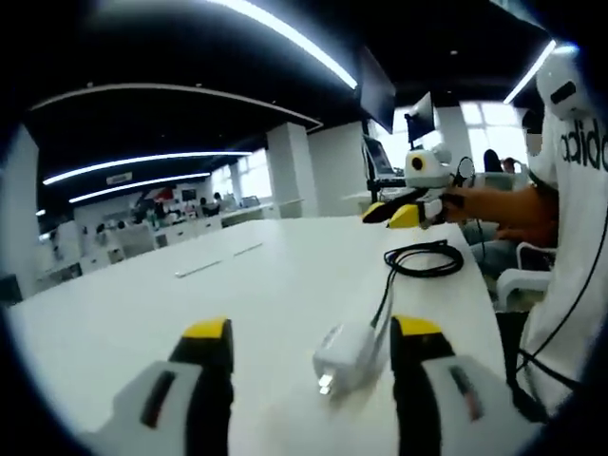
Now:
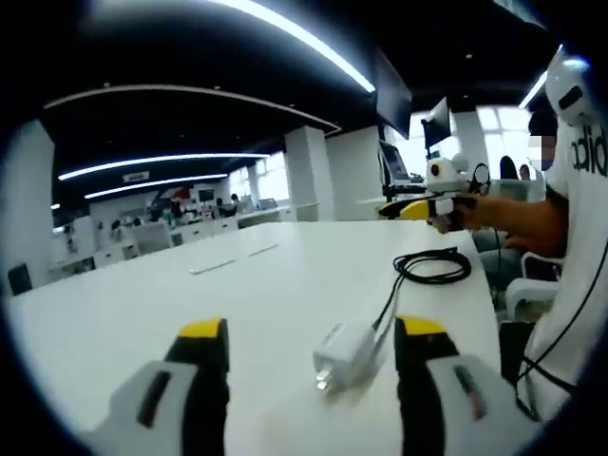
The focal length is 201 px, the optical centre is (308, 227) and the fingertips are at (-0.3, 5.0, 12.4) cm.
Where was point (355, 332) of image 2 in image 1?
[355, 332]
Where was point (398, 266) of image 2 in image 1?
[389, 260]
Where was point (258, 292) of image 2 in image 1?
[245, 293]
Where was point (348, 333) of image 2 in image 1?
[348, 334]
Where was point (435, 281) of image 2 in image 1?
[428, 274]
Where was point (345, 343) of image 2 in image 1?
[346, 345]
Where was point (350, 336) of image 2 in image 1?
[350, 338]
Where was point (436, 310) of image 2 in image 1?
[431, 304]
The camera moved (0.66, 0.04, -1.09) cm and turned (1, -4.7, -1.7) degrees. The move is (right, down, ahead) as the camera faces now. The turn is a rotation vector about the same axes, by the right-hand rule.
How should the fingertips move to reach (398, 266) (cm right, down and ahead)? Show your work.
Match in image 1: (389, 260)
Lens distortion: too large to triangulate
Depth ≈ 32.0 cm
Right of the camera ≈ 15.8 cm
Down from the camera ≈ 6.8 cm
Offset = (right, down, depth) - fingertips = (15.8, 6.8, 32.0) - (-0.3, 5.0, 12.4) = (16.1, 1.8, 19.6) cm
Between the fingers? no
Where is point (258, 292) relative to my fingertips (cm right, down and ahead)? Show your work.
Match in image 1: (245, 293)
Lens distortion: small
With the camera's turn undone = (245, 293) rotated by (-1, 4.7, 1.7) degrees = (260, 294)
Parallax in x = 260 - 258 = 2 px, too small to triangulate
Depth ≈ 32.5 cm
Right of the camera ≈ -8.5 cm
Down from the camera ≈ 11.1 cm
Offset = (right, down, depth) - fingertips = (-8.5, 11.1, 32.5) - (-0.3, 5.0, 12.4) = (-8.2, 6.1, 20.1) cm
Between the fingers? no
